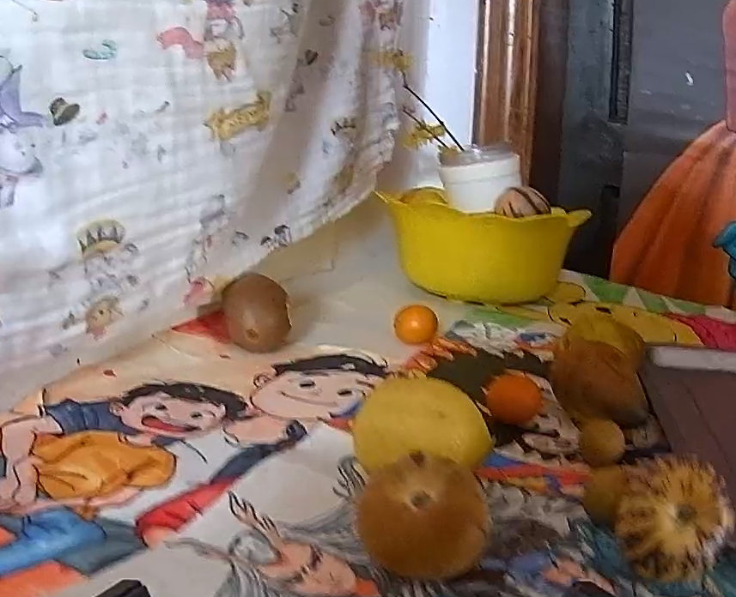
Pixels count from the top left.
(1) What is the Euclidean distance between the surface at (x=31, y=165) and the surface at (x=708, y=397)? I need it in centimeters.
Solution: 46.4cm.
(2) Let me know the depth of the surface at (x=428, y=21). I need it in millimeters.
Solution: 767mm.
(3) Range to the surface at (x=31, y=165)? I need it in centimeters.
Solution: 27.3cm.
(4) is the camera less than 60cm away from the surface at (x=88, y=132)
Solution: Yes.
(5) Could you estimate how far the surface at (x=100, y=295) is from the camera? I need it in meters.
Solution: 0.332m.
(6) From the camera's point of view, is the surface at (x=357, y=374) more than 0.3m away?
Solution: Yes.
